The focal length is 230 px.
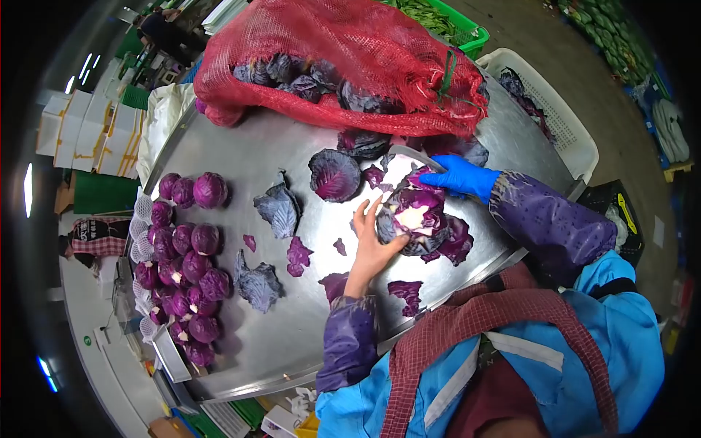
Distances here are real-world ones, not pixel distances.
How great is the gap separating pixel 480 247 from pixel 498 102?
1.162 ft

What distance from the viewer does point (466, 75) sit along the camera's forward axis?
34.5cm

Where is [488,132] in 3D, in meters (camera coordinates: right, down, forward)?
(0.298, -0.208, 0.420)

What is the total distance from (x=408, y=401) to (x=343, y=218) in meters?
0.393

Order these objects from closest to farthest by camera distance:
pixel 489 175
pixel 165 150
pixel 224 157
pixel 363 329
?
pixel 489 175, pixel 363 329, pixel 224 157, pixel 165 150

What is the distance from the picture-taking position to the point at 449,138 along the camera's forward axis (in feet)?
1.405

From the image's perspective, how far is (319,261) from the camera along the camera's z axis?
511mm

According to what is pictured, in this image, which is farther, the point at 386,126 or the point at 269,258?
the point at 269,258

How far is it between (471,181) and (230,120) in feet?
2.215

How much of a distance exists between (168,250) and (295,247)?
47.2 cm

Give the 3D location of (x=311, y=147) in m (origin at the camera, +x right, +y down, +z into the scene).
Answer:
(-0.112, -0.187, 0.528)

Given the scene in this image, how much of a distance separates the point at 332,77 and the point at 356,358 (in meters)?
0.552

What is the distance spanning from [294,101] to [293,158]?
7.10 inches

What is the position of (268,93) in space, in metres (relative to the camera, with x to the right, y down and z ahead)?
(-0.185, -0.272, 0.389)

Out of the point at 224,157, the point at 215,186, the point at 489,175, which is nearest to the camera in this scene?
the point at 489,175

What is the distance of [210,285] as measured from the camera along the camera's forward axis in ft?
1.686

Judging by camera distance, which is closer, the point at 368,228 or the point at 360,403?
the point at 360,403

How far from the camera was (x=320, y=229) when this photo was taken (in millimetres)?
513

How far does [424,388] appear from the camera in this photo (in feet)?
0.578

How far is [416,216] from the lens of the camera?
354mm

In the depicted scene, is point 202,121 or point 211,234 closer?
point 211,234

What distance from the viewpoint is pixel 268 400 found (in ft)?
4.366

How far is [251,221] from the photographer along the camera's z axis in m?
0.573
